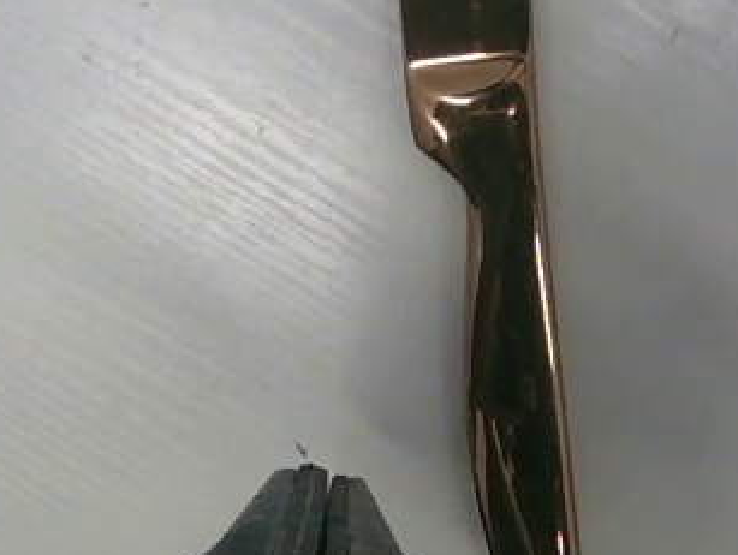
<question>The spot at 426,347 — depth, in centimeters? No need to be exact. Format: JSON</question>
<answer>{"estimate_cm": 16}</answer>
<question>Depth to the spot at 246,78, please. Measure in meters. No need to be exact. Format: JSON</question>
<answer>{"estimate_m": 0.15}</answer>
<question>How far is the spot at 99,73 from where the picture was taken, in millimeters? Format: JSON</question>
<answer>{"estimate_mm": 158}</answer>
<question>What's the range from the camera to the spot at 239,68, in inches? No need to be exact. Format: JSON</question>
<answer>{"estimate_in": 6}</answer>
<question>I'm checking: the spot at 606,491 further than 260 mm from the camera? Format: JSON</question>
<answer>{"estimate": false}</answer>
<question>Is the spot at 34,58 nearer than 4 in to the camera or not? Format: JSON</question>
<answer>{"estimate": false}</answer>
